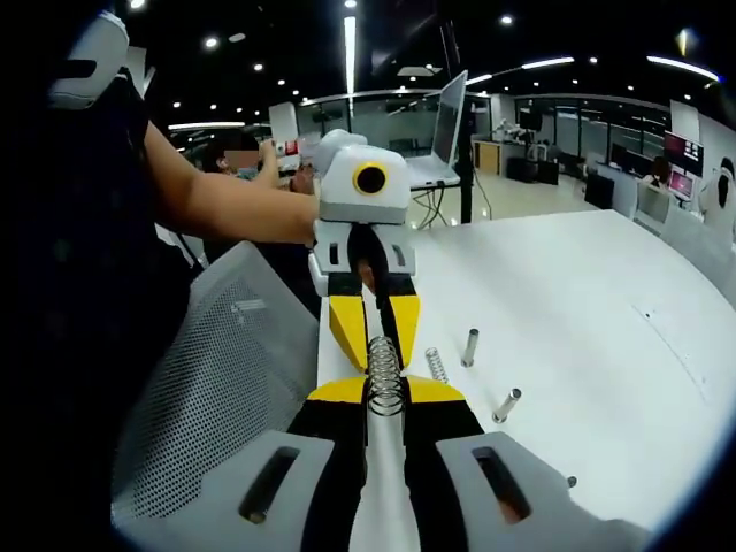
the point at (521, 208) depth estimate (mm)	2851
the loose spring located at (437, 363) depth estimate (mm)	284
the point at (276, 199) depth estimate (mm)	290
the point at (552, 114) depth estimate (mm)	3572
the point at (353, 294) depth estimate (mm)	156
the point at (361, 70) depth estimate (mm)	3810
